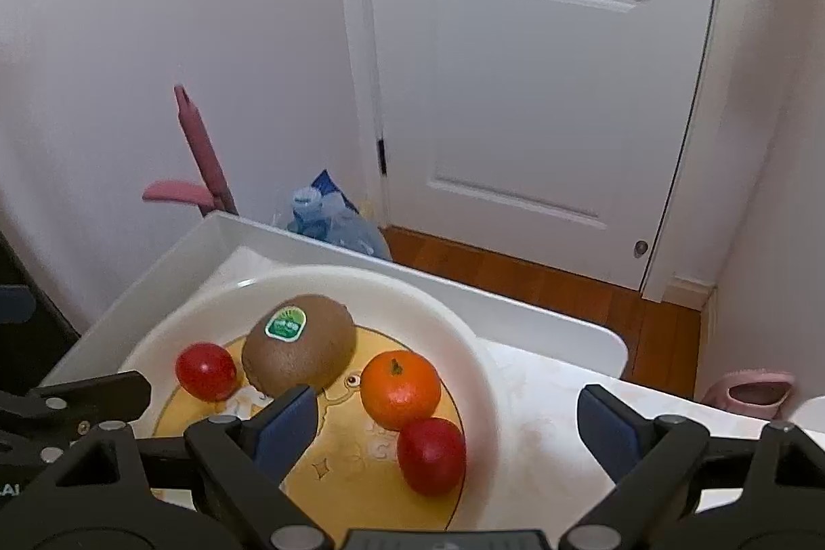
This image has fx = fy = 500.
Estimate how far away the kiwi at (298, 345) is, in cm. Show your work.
Actual size ~ 4.6 cm
Edges: (264, 316), (336, 378)
Apparent size = sqrt((336 - 264)**2 + (378 - 316)**2) = 95 px
Distance from the camera = focal length * actual size / apparent size = 500 * 4.6 / 95 = 24.2 cm
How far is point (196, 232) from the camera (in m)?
0.29
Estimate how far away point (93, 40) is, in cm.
52.1
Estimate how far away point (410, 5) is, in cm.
98.9
